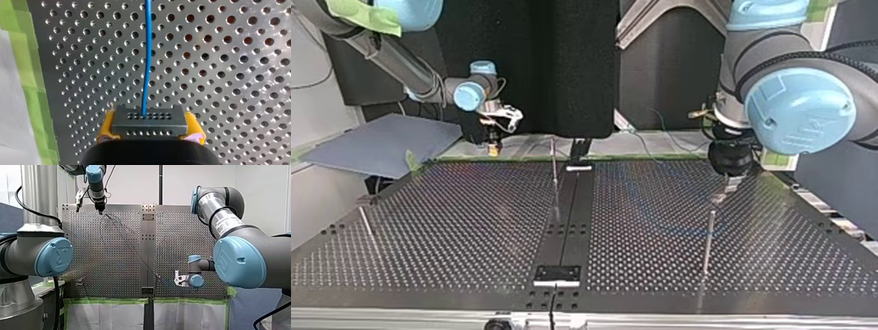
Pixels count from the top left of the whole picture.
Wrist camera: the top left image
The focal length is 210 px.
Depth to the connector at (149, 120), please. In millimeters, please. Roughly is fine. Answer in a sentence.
It's roughly 107mm from the lens.
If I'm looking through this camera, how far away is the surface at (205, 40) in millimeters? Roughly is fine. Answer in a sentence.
It's roughly 225mm from the lens.
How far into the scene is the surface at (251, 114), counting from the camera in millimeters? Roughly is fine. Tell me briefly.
Looks like 252mm.
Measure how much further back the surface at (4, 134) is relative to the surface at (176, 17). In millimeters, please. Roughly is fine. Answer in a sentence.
It's 175mm farther away.
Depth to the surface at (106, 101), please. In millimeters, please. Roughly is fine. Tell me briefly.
Depth: 292mm.
